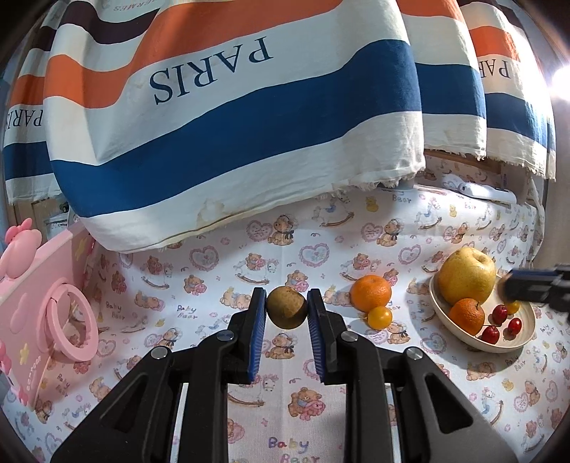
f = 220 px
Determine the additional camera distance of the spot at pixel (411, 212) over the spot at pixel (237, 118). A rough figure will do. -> 69 mm
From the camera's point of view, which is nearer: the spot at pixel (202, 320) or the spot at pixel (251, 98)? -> the spot at pixel (251, 98)
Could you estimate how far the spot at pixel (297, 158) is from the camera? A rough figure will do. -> 179 mm
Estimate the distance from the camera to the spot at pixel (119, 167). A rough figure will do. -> 168 mm
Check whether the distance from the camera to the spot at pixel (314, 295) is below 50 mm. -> no
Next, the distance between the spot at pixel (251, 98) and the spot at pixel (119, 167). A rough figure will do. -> 148 mm
